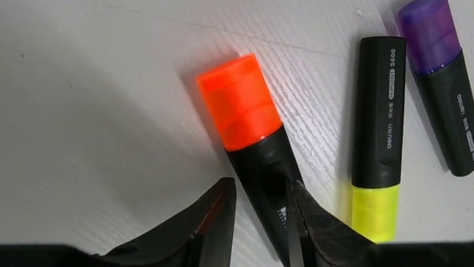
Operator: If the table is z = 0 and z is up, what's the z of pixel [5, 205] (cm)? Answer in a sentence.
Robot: Pixel [5, 205] is 0.0 centimeters above the table.
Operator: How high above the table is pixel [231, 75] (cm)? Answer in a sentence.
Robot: Pixel [231, 75] is 1.5 centimeters above the table.
